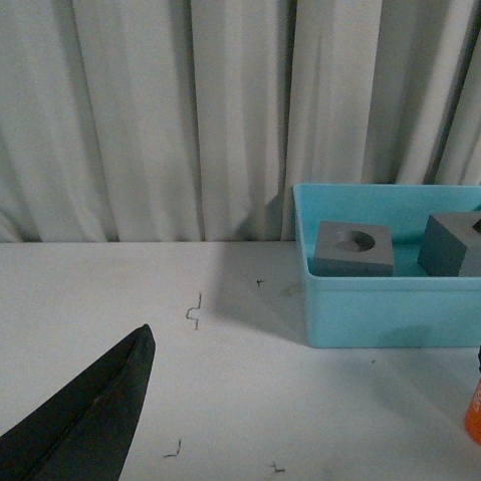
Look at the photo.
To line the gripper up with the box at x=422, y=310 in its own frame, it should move 6 inches to the right and 8 inches down.
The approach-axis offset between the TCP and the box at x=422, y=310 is 10 inches.
